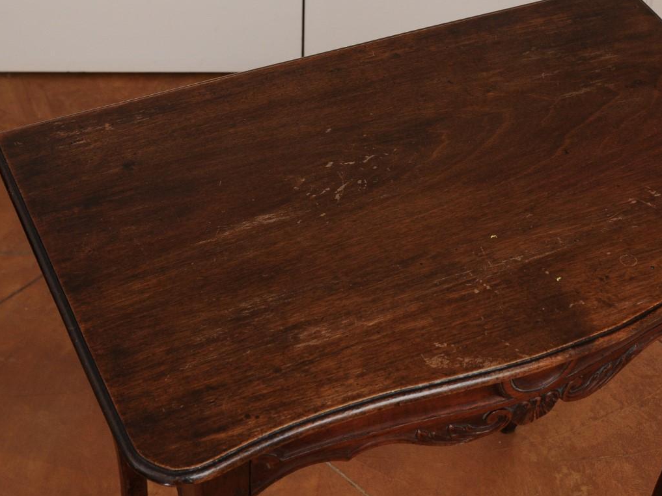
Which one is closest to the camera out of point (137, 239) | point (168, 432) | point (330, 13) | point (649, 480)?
point (168, 432)

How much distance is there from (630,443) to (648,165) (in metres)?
0.78

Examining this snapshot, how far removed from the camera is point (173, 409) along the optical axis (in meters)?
0.93

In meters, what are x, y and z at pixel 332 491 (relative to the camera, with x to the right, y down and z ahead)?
(0.00, 0.41, 1.74)

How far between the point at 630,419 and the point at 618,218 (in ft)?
2.74

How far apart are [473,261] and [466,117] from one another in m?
0.26

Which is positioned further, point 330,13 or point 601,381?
point 330,13

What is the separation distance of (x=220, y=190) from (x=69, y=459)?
0.81 m

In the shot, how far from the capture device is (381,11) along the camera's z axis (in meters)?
2.44

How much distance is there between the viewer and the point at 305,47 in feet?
8.23

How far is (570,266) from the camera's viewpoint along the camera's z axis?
1.06 meters

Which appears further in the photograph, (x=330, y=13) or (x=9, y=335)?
(x=330, y=13)

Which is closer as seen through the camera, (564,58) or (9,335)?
(564,58)

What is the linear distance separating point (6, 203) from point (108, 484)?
0.75 m

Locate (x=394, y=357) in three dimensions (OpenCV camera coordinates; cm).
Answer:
(6, 10, 97)

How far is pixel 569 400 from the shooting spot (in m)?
1.10

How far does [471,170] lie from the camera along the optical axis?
1190 mm

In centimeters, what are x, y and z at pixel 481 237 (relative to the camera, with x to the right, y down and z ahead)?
(16, -1, 110)

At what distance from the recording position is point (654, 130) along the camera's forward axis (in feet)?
4.08

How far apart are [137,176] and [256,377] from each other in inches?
13.2

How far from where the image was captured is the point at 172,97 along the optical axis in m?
1.29

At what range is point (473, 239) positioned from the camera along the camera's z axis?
1.10m

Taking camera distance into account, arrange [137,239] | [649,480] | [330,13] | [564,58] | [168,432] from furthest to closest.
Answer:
[330,13], [649,480], [564,58], [137,239], [168,432]
